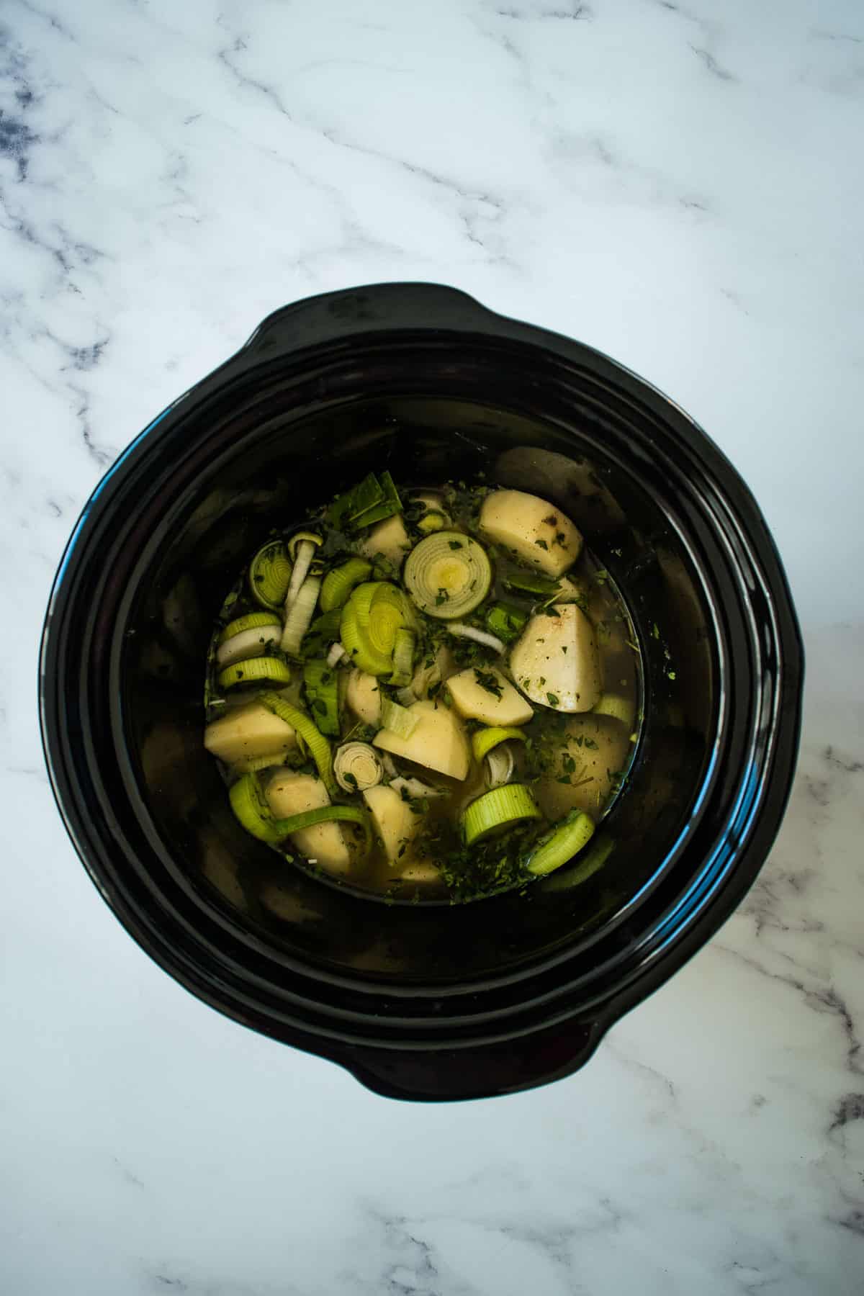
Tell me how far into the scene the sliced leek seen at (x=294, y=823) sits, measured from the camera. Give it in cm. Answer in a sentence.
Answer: The sliced leek seen at (x=294, y=823) sits about 42.9 centimetres away.
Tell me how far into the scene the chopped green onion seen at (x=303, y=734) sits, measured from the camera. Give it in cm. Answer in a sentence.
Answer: The chopped green onion seen at (x=303, y=734) sits about 43.5 centimetres away.
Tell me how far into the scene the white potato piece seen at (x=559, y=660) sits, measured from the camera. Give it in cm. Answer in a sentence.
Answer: The white potato piece seen at (x=559, y=660) sits about 43.2 centimetres away.
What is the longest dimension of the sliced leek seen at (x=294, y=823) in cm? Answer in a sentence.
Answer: My estimate is 5.7 centimetres.
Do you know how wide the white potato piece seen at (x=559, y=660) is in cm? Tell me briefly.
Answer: Roughly 3.6 centimetres.
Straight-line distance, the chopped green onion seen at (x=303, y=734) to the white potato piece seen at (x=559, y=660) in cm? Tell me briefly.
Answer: Looks like 10.7 centimetres.
